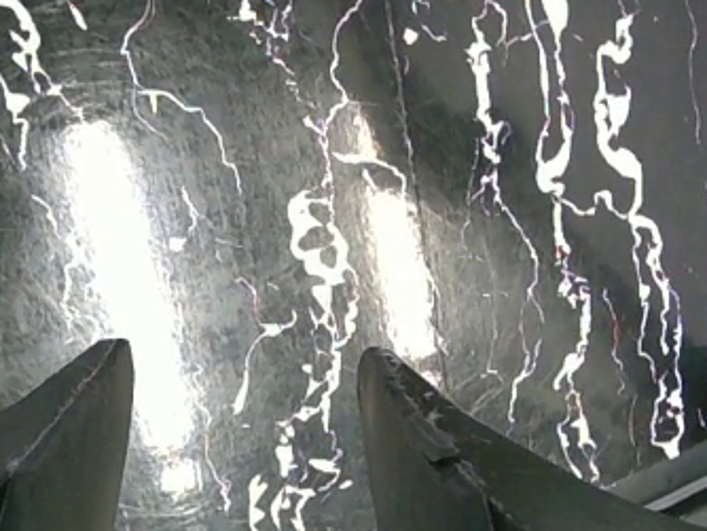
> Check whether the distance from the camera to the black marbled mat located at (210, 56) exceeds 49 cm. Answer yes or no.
No
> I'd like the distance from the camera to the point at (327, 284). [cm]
36.5 cm
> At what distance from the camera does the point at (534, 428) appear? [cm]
43.6 cm
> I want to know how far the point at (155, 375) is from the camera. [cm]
33.5 cm
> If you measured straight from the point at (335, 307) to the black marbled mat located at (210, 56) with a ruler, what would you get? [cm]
12.2 cm
